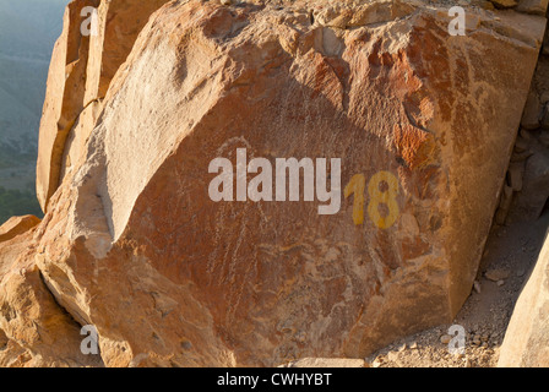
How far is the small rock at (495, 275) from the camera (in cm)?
313.1
